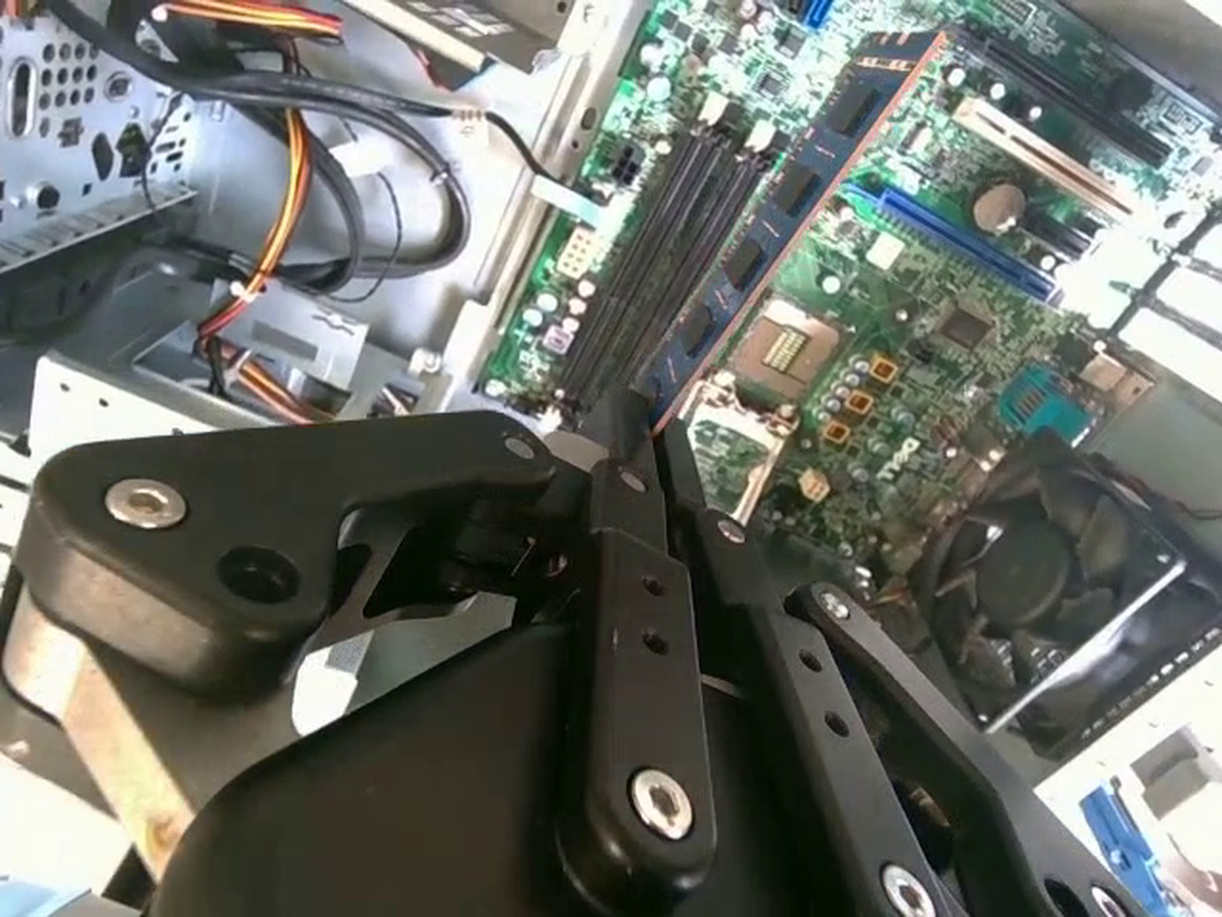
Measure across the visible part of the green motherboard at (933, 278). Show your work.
Real size ~ 25.3 cm
Opposite edges: (604, 121), (1148, 381)
Apparent size = sqrt((1148 - 604)**2 + (381 - 121)**2) = 603 px
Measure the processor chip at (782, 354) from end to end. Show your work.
Real size ~ 3.8 cm
Opposite edges: (763, 386), (808, 315)
Apparent size = sqrt((808 - 763)**2 + (386 - 315)**2) = 84 px
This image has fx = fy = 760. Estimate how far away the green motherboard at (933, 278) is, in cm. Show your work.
Distance = focal length * real size / apparent size = 760 * 25.3 / 603 = 31.9 cm
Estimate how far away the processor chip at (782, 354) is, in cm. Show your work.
Distance = focal length * real size / apparent size = 760 * 3.8 / 84 = 34.4 cm
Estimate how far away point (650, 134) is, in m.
0.303
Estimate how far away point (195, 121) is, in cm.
31.3
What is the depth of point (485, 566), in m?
0.108
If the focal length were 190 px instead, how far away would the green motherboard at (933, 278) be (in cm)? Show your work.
Distance = focal length * real size / apparent size = 190 * 25.3 / 603 = 8.0 cm
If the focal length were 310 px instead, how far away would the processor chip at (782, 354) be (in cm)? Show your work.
Distance = focal length * real size / apparent size = 310 * 3.8 / 84 = 14.0 cm
